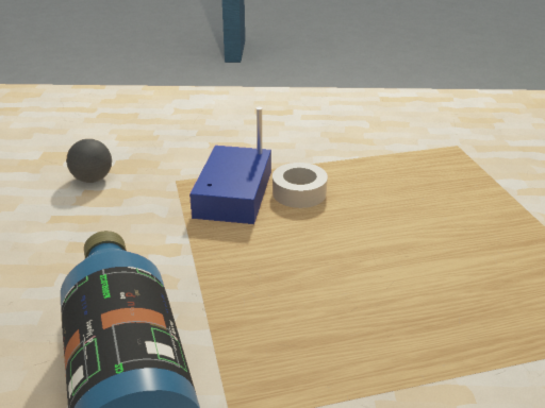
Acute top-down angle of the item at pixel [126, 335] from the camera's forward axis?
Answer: 19°
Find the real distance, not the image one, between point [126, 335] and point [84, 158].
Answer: 11.0 inches
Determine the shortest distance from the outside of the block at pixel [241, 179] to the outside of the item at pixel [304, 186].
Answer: 0.3 inches
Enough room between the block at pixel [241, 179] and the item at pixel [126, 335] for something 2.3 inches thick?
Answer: yes
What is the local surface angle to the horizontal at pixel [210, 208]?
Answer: 90°
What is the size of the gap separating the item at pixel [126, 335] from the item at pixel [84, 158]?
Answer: 5.6 inches
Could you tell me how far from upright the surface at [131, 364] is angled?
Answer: 86°
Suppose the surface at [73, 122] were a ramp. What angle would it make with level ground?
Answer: 0°
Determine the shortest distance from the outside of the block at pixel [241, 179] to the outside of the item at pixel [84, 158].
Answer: 3.7 inches
